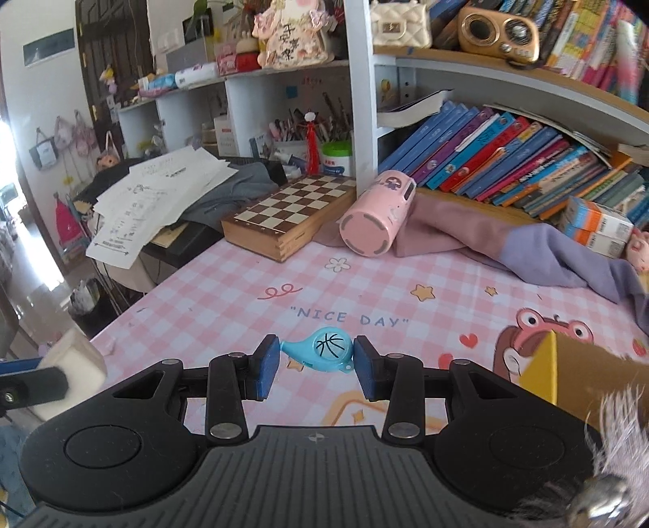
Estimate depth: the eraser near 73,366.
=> 12.1 centimetres
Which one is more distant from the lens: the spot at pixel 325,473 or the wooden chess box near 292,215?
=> The wooden chess box near 292,215
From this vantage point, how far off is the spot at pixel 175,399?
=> 7.0 centimetres
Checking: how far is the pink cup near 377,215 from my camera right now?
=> 42.6 centimetres
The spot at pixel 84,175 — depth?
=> 180.6 centimetres
